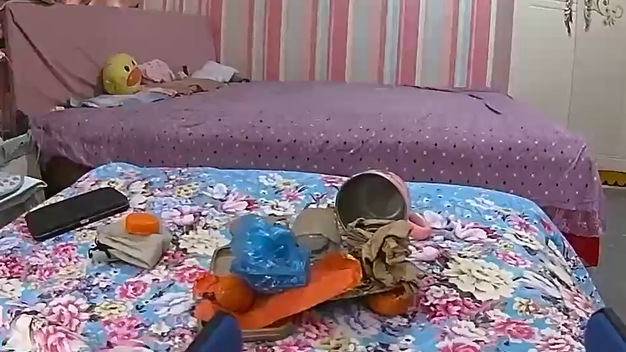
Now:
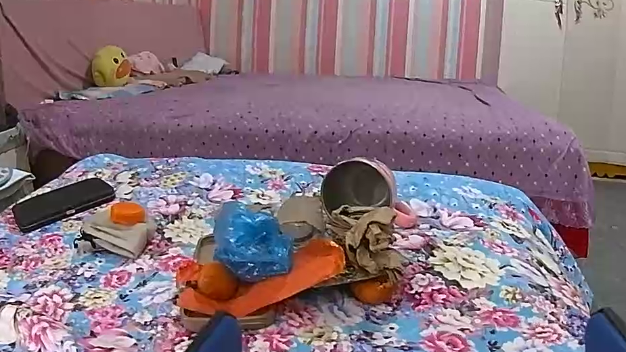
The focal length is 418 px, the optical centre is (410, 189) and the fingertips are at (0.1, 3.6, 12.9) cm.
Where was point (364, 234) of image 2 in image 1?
[380, 248]
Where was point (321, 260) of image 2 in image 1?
[338, 273]
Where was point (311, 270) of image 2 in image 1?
[328, 283]
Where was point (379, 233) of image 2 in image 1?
[396, 246]
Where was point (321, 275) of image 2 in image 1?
[338, 287]
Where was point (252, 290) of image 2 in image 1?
[269, 302]
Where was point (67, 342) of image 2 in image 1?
out of view
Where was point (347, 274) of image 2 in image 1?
[364, 287]
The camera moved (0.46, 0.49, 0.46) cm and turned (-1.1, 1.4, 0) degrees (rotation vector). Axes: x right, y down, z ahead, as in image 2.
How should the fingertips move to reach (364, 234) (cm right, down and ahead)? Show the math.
Same point in image 1: (380, 248)
Lens distortion: small
With the camera's turn undone = (380, 248) rotated by (1.1, -1.4, 0) degrees = (370, 240)
Shift in x = 370 − 364 = 6 px, too small to triangulate
Estimated depth ≈ 31.7 cm
Right of the camera = (x − centre x) × depth / focal length = (364 − 410) × 31.7 / 418 = -3.5 cm
Down from the camera = (y − centre y) × depth / focal length = (234 − 189) × 31.7 / 418 = 3.4 cm
From the fingertips = (right, down, depth) − fingertips = (-3.5, 3.4, 31.7) − (0.1, 3.6, 12.9) = (-3.6, -0.2, 18.8) cm
Between the fingers? no
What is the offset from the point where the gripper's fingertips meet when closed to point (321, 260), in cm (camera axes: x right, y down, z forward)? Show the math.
Same point in image 1: (338, 273)
Lens distortion: small
With the camera's turn undone = (338, 273) rotated by (1.1, -1.4, 0) degrees = (328, 265)
Shift in x = 328 − 321 = 7 px, too small to triangulate
Estimated depth ≈ 30.8 cm
Right of the camera ≈ -6.8 cm
Down from the camera ≈ 5.4 cm
From the fingertips = (right, down, depth) − fingertips = (-6.8, 5.4, 30.8) − (0.1, 3.6, 12.9) = (-6.9, 1.8, 17.9) cm
Between the fingers? no
